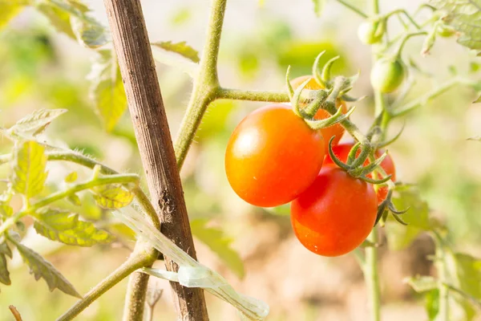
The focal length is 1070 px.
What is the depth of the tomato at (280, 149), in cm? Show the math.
Edges: (274, 104), (274, 206)
Real size: about 3.0 cm
Size in pixels = 206 - 104 = 102 px
Depth = focal length * real size / size in pixels = 1070 * 3.0 / 102 = 31.5 cm
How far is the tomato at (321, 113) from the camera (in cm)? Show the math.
Edges: (301, 76), (336, 145)
Real size: about 2.4 cm
Size in pixels = sqrt((336 - 301)^2 + (145 - 76)^2) = 77 px
Depth = focal length * real size / size in pixels = 1070 * 2.4 / 77 = 33.4 cm
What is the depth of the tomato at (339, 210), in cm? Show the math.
Edges: (333, 165), (333, 256)
Real size: about 2.7 cm
Size in pixels = 256 - 165 = 91 px
Depth = focal length * real size / size in pixels = 1070 * 2.7 / 91 = 31.7 cm
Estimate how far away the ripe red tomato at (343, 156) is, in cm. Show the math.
Edges: (326, 155), (386, 197)
Real size: about 2.3 cm
Size in pixels = sqrt((386 - 326)^2 + (197 - 155)^2) = 73 px
Depth = focal length * real size / size in pixels = 1070 * 2.3 / 73 = 33.7 cm
